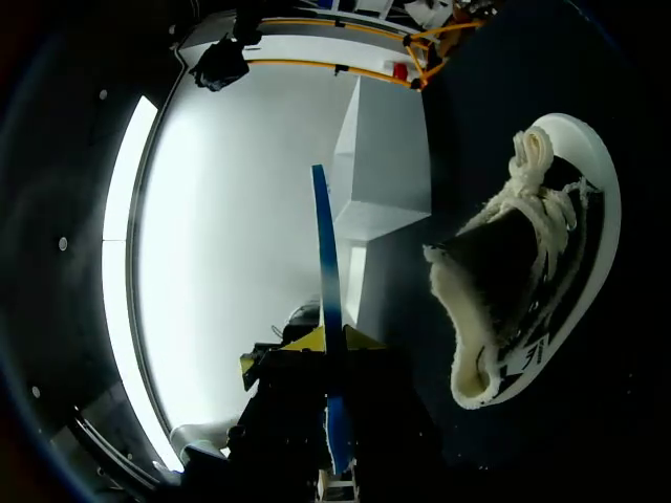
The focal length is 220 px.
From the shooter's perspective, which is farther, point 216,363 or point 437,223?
point 216,363

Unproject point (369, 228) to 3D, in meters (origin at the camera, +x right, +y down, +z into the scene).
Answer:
(0.076, -0.048, 0.522)

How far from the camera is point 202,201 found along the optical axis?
145.5cm

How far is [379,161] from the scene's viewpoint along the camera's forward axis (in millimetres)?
336

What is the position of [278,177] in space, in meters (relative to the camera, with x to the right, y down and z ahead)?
(-0.433, -0.525, 1.528)

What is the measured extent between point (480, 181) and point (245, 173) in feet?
5.294

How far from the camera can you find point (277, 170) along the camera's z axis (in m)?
1.527

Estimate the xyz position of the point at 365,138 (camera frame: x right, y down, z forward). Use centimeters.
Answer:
(4.6, -18.4, 33.5)

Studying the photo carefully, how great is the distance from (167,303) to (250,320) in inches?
30.51

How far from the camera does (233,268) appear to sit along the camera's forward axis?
147.4 centimetres

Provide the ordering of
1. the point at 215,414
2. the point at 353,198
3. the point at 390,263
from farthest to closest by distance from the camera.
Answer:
the point at 215,414 > the point at 390,263 > the point at 353,198

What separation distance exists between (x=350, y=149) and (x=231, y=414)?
7.213 feet

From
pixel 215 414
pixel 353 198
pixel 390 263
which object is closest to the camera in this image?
pixel 353 198

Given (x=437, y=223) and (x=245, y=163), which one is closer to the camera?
(x=437, y=223)

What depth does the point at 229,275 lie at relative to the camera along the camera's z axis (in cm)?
146.9

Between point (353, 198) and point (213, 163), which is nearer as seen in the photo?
point (353, 198)

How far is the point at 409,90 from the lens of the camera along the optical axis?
367mm

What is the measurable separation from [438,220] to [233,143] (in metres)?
1.731

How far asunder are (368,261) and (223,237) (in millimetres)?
1222

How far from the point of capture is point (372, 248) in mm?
655

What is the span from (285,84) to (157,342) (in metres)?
2.586

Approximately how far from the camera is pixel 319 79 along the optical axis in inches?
62.58

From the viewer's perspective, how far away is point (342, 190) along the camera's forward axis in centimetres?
71.1
